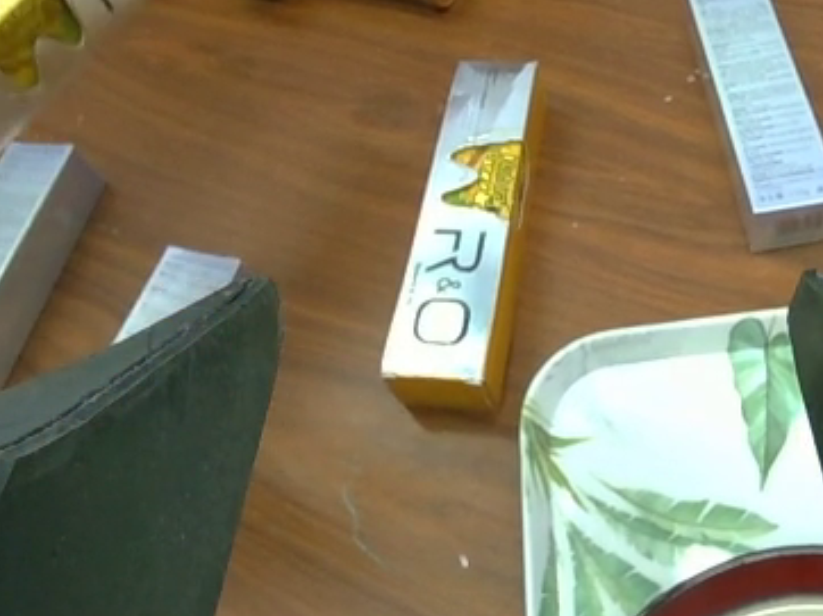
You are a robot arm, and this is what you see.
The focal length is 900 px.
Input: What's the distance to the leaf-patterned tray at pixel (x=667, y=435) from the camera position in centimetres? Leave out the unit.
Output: 39.8
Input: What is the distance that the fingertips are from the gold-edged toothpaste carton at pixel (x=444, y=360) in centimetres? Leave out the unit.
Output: 25.7
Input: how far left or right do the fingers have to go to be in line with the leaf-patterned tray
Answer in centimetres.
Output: 5.8 right
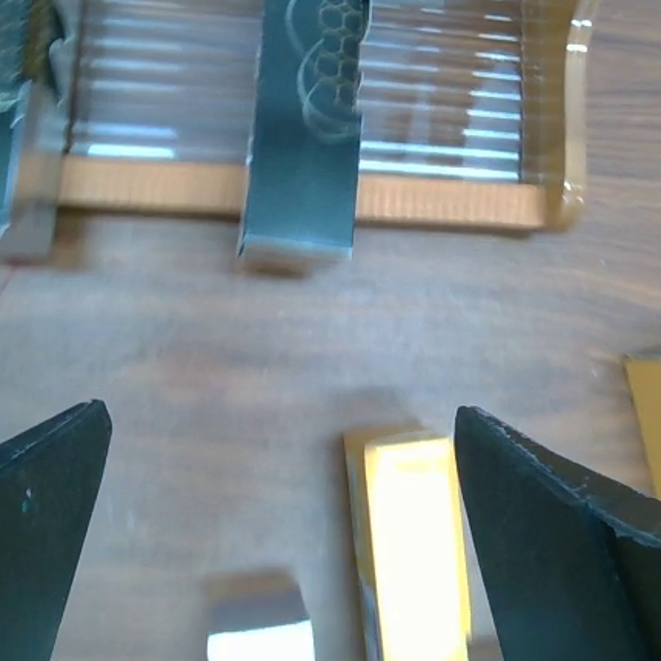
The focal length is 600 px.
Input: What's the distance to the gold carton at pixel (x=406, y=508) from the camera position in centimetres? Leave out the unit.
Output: 24.3
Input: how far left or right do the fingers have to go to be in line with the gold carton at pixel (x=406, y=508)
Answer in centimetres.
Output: 4.6 right
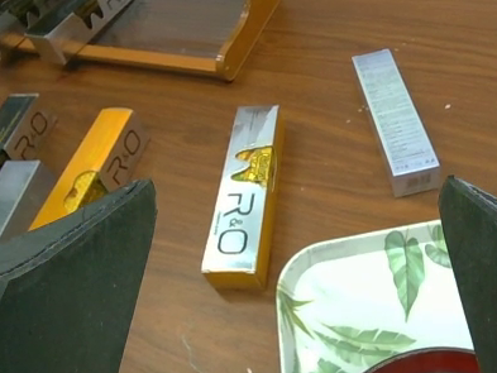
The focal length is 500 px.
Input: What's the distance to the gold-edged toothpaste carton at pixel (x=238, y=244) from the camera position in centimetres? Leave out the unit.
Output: 42.6
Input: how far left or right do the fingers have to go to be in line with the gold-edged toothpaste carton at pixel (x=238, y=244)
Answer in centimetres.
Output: 5.2 left
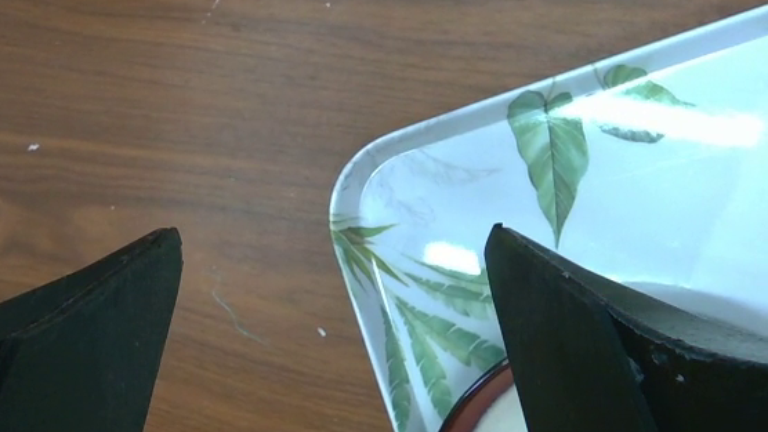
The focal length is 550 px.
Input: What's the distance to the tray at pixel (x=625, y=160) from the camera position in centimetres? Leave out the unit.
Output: 24.3
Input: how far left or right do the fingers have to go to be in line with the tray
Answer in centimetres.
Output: 13.1 right
